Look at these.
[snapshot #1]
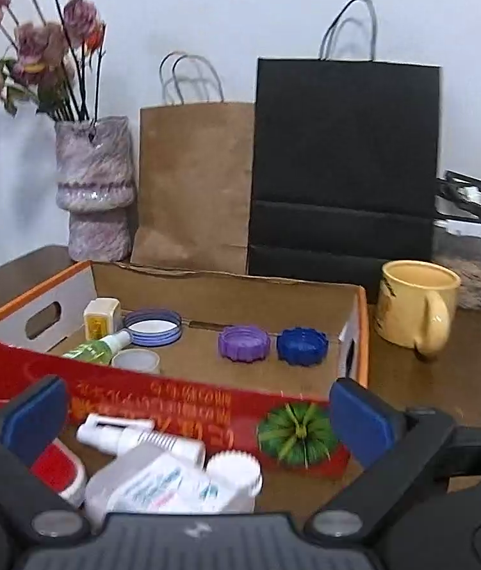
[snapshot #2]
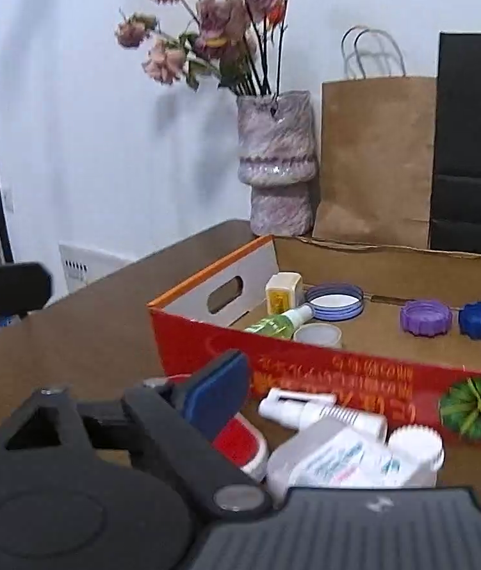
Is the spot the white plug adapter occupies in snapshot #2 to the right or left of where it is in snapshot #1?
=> right
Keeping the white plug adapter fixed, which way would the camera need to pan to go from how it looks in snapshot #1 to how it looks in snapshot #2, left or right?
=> left
